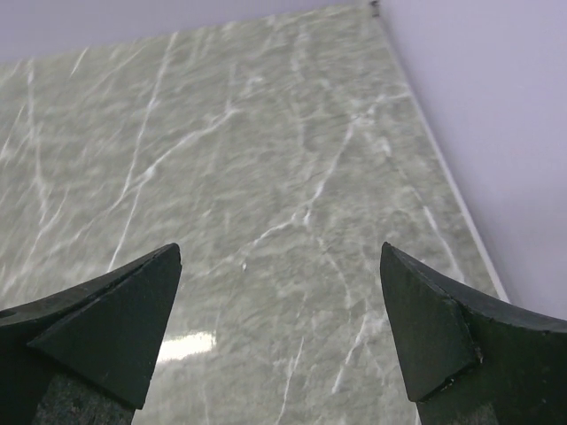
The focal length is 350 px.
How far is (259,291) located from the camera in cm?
37.8

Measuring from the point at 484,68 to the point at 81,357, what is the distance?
41.7 centimetres

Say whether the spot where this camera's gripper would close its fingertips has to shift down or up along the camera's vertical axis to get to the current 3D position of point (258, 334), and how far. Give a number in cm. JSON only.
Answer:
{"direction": "down", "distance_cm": 10.9}

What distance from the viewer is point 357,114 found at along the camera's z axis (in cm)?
47.6

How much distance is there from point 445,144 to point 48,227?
0.513 m

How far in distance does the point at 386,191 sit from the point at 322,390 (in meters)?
0.232

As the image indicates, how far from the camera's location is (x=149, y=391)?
0.342 meters

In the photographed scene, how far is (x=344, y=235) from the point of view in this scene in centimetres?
40.1

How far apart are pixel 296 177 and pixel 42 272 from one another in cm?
32.0

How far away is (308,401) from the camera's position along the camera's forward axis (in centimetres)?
33.0

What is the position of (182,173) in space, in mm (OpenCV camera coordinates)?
(-140, -49, 451)

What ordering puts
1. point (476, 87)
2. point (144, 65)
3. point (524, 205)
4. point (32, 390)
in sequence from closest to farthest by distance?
point (32, 390) → point (524, 205) → point (476, 87) → point (144, 65)

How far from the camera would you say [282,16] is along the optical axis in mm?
575

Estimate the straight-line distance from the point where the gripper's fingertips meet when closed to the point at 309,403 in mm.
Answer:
246

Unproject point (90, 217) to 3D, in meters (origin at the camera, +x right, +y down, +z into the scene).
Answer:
(-0.249, 0.008, 0.431)

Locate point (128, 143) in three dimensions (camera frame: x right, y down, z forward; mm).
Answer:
(-223, -92, 478)

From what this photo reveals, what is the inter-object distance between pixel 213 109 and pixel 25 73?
13.01 inches

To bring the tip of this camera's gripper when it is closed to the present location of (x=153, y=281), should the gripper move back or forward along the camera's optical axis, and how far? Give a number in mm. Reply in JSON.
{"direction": "back", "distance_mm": 27}

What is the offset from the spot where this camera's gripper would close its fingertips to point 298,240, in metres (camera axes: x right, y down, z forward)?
(0.014, 0.016, 0.252)

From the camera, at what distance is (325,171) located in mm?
440

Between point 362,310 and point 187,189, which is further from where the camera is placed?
point 187,189

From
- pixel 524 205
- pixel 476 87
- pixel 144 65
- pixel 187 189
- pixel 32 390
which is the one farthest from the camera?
pixel 144 65

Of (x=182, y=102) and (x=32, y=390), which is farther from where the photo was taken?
(x=182, y=102)

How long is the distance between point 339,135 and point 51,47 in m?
0.499

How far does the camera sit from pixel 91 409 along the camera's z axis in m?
0.086

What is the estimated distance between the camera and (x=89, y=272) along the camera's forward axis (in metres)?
0.400

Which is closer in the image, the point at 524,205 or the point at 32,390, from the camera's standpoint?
the point at 32,390
